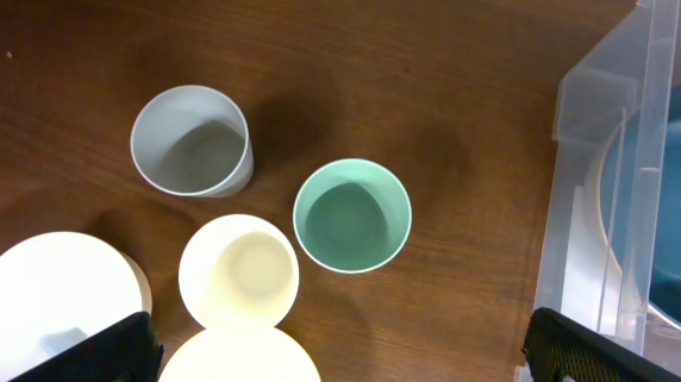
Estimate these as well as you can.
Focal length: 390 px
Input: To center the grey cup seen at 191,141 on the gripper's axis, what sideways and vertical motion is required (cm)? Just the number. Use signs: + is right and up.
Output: -13.1, -3.1
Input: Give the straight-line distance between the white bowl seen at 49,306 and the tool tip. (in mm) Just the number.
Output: 329
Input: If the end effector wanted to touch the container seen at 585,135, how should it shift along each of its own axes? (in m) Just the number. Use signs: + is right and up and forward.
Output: +0.215, -0.031, +0.263
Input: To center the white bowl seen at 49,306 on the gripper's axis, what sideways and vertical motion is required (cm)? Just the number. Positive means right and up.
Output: -24.1, -14.7
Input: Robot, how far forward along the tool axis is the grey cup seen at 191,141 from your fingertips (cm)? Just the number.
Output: 24.4
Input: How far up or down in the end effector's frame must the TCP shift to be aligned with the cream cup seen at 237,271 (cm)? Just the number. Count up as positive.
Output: -12.9
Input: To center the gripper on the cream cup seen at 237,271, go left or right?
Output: left
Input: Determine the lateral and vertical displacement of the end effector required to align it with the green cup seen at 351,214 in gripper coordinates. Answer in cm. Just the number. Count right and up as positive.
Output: +0.5, -9.2
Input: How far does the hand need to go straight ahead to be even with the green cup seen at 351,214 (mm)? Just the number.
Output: 226
